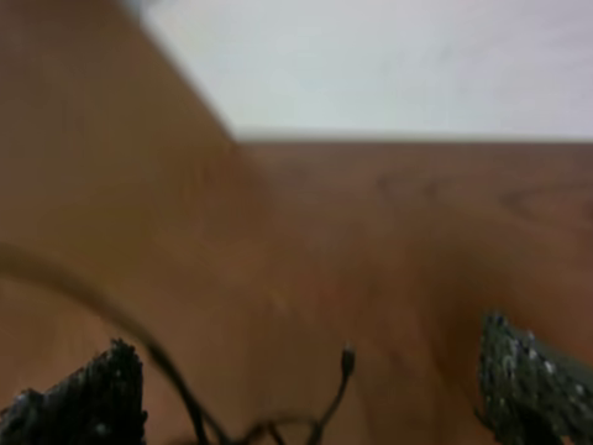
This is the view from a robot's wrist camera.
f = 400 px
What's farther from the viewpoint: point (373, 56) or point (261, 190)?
point (261, 190)

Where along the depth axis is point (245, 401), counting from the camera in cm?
approx. 50.8 cm

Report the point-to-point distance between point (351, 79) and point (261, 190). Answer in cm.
approx. 27.8 cm

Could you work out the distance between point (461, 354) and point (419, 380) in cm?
approx. 5.0 cm

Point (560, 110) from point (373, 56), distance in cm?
approx. 25.2 cm

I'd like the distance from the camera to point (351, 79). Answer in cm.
approx. 64.2 cm

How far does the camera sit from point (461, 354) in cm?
approx. 40.9 cm

